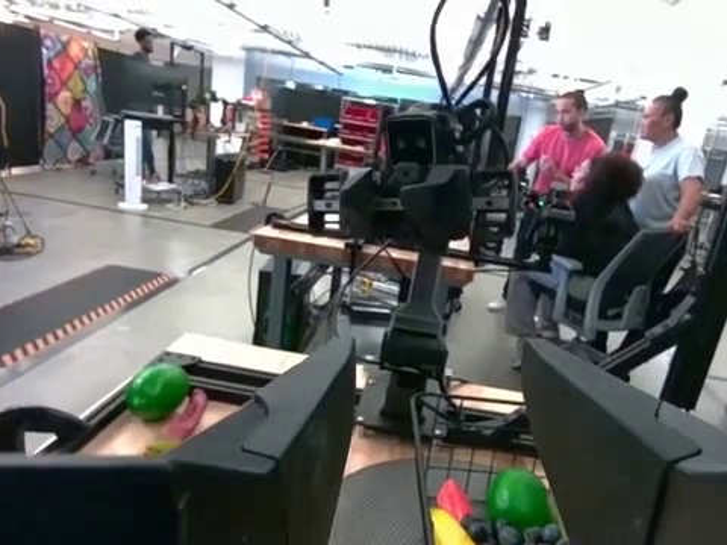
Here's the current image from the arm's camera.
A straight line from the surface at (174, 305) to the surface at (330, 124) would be 310.0 cm long.
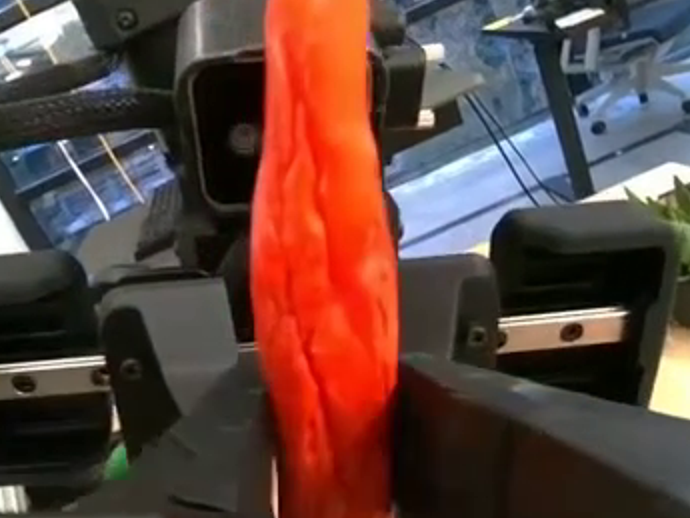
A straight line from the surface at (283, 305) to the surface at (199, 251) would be 8.5 cm long.
